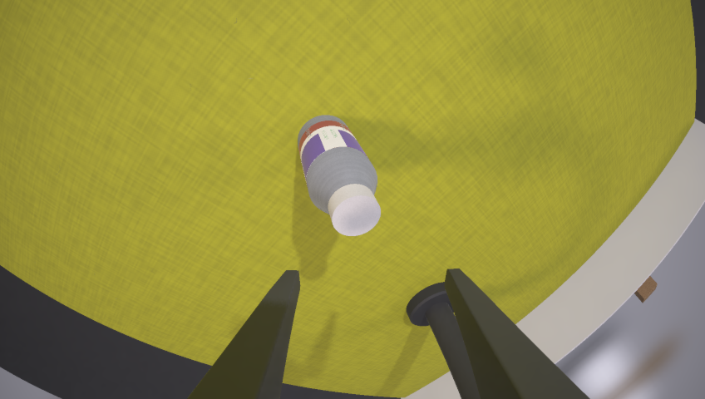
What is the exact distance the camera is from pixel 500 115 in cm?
30.9

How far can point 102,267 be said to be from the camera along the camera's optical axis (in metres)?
0.287

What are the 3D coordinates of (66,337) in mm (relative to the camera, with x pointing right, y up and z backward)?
(-2173, -1044, -1502)

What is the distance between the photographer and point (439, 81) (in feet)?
0.889

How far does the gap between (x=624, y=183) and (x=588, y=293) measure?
0.264 meters

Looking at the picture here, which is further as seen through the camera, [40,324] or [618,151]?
[40,324]

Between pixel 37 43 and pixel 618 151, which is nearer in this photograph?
pixel 37 43

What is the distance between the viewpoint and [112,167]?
9.19 inches

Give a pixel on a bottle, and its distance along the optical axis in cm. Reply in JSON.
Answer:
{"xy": [338, 174], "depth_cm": 19.3}

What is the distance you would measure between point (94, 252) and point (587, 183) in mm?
715

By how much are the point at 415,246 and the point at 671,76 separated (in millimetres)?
619

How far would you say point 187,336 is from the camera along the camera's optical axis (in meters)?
0.387

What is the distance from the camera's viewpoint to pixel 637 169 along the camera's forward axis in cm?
45.8

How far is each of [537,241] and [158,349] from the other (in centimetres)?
235.7

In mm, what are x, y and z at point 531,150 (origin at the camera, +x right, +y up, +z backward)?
(227, 62, -349)

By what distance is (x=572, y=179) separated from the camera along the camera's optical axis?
15.97 inches

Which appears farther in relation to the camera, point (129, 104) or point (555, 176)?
point (555, 176)

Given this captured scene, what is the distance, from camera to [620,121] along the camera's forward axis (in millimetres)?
368
